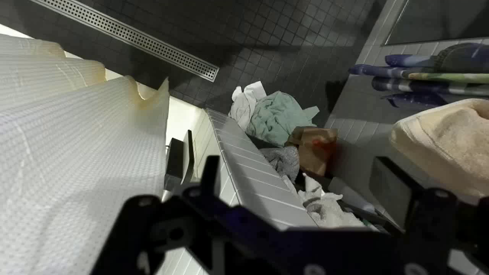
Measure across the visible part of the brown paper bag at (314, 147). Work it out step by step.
Real size: about 20.7 cm
Opposite edges: (287, 139), (332, 153)
Apparent size = sqrt((332 - 287)^2 + (153 - 139)^2) = 47 px
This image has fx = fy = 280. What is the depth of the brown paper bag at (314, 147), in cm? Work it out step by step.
Distance = focal length * real size / apparent size = 280 * 20.7 / 47 = 123.3 cm
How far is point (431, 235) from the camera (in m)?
0.085
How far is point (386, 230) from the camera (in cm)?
81.2
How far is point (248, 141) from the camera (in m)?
0.913
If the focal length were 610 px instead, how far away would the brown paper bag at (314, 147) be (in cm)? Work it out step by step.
Distance = focal length * real size / apparent size = 610 * 20.7 / 47 = 268.7 cm
